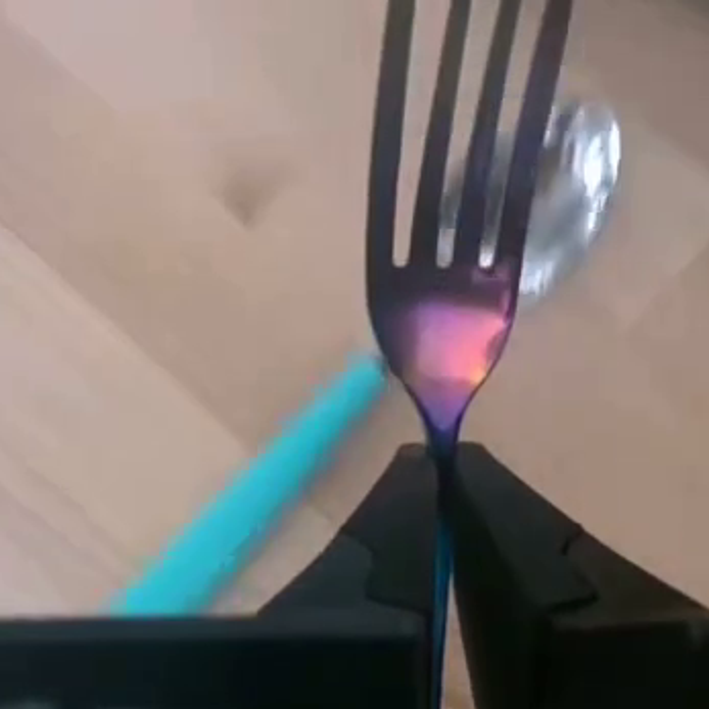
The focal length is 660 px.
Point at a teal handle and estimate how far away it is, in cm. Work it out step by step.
Location: (205, 558)
Edge pixels: (238, 477), (281, 517)
Apparent span = sqrt((281 - 238)^2 + (517 - 477)^2) = 59 px
True span ≈ 1.6 cm
Depth = focal length * true span / apparent span = 660 * 1.6 / 59 = 17.9 cm
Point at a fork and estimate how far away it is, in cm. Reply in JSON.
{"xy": [440, 305], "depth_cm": 10.6}
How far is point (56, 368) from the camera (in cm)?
19.9
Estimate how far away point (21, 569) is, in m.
0.200
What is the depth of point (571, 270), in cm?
18.5
